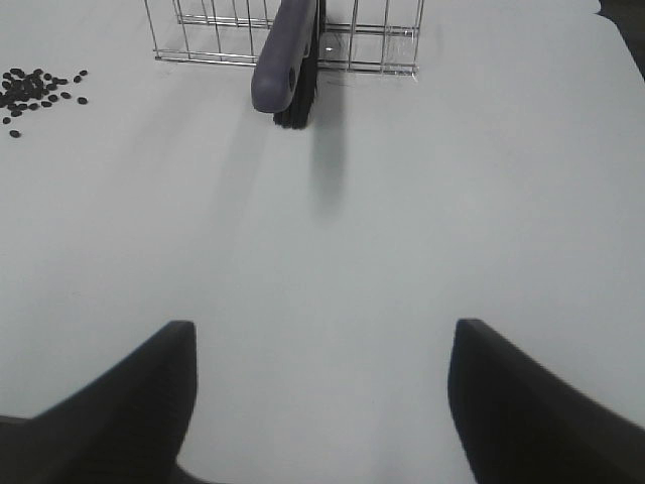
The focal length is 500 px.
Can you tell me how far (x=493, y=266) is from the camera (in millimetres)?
409

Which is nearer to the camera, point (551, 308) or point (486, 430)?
point (486, 430)

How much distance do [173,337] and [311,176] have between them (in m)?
0.369

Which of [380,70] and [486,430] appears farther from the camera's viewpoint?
[380,70]

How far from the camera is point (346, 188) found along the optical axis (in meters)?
0.460

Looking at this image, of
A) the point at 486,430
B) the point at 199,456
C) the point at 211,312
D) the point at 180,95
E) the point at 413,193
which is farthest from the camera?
the point at 180,95

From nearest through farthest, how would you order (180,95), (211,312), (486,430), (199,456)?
(486,430), (199,456), (211,312), (180,95)

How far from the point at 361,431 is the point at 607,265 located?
9.59 inches

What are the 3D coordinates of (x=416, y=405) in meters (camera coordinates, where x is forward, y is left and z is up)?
(0.339, -0.063, -0.121)

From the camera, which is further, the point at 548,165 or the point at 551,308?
the point at 548,165

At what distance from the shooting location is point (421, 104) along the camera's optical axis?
53.6 cm

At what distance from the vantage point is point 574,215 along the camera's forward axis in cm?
44.5

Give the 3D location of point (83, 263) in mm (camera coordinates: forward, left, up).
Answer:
(404, 190, -31)

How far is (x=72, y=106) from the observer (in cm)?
52.2

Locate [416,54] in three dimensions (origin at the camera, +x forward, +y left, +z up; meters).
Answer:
(0.591, -0.110, 0.198)

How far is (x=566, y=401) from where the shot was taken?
3.29 inches

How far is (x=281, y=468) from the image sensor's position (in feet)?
1.029

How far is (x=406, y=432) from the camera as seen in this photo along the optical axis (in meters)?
0.329

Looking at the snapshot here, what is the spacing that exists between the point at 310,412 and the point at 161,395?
0.258m

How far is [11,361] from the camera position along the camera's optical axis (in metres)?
0.353

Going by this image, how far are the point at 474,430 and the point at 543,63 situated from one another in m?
0.576

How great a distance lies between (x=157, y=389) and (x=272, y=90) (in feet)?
0.880

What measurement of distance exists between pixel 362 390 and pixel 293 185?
0.197 metres
